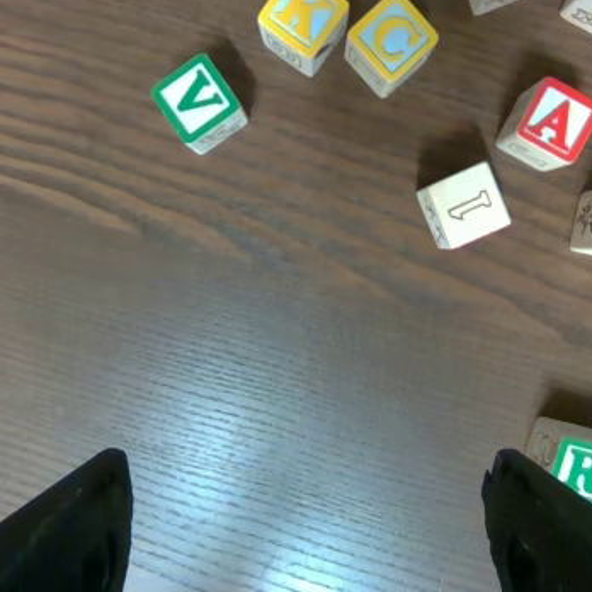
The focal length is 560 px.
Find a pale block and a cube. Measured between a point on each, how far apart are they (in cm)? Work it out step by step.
Pale block: at (463, 206), depth ≈ 24.5 cm
Cube: at (392, 36), depth ≈ 23.9 cm
Gap across the image ≈ 8.0 cm
Depth gap = 24.5 - 23.9 = 0.6 cm
Straight-line distance = √(gap across the image² + depth gap²) = √(8.0² + 0.6²) = 8.0 cm
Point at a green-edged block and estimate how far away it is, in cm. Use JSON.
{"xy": [589, 461], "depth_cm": 25.4}
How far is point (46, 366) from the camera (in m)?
0.287
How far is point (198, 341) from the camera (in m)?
0.284
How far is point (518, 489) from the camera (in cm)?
8.2
